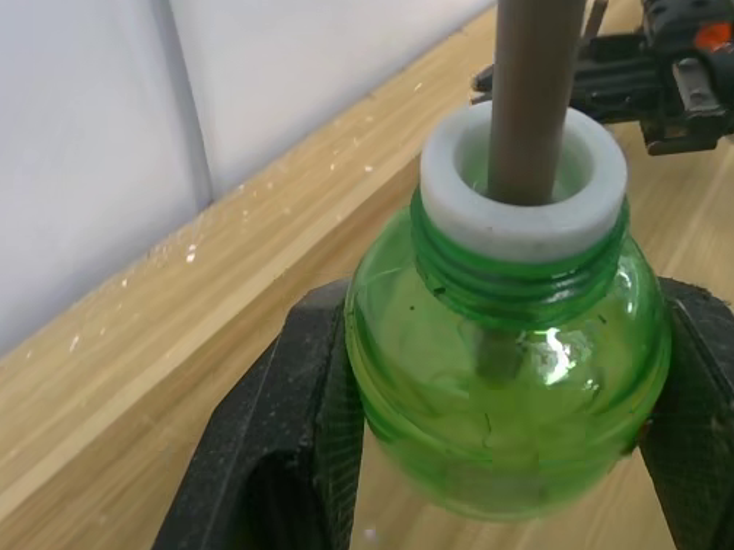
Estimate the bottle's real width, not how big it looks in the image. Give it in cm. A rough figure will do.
4 cm

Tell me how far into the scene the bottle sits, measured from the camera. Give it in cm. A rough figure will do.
6 cm

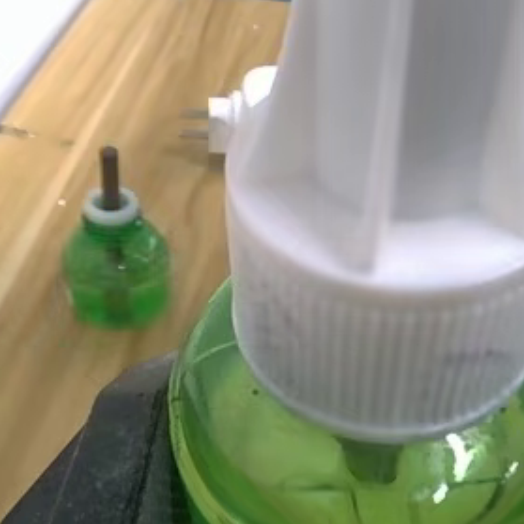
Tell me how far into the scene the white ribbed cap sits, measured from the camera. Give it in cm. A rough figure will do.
6 cm

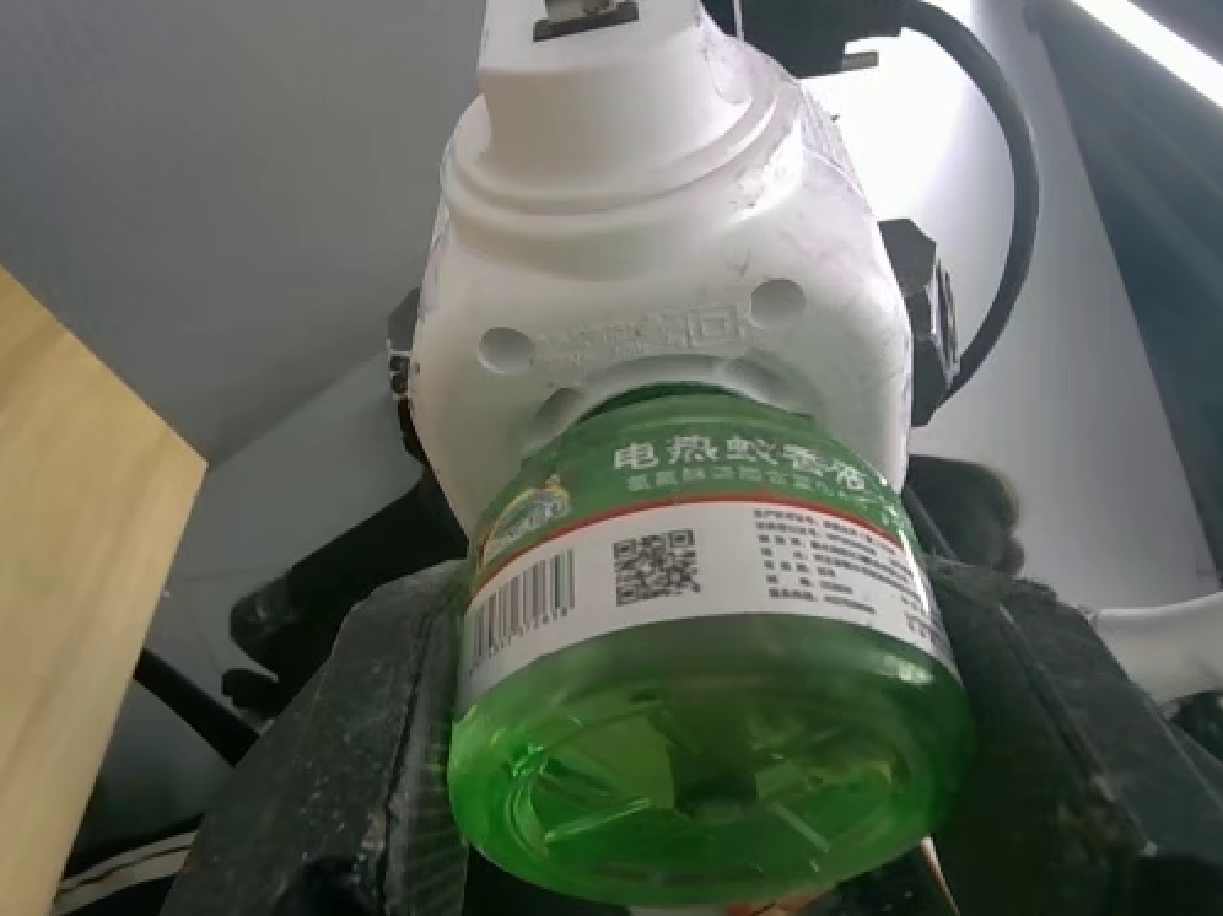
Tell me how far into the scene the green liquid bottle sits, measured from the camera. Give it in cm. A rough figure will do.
6 cm

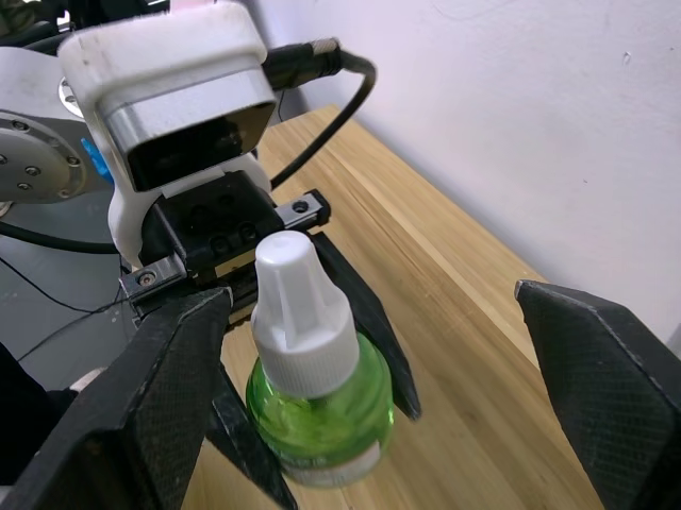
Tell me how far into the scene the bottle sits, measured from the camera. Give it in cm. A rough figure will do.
10 cm

